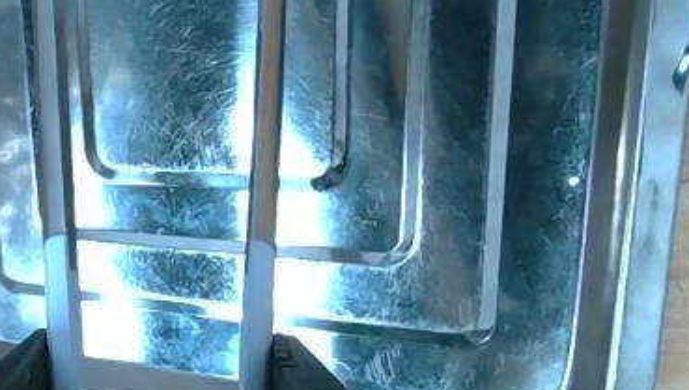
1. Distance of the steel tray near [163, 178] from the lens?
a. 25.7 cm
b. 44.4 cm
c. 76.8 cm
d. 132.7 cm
a. 25.7 cm
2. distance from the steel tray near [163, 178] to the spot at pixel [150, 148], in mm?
11 mm
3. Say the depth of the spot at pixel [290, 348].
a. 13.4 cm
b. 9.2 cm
a. 13.4 cm
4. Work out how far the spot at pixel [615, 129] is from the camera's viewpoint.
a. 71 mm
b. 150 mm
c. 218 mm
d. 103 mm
c. 218 mm
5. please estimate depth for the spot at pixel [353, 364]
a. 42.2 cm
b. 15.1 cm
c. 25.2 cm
c. 25.2 cm
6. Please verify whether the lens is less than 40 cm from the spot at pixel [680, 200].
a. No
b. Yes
b. Yes
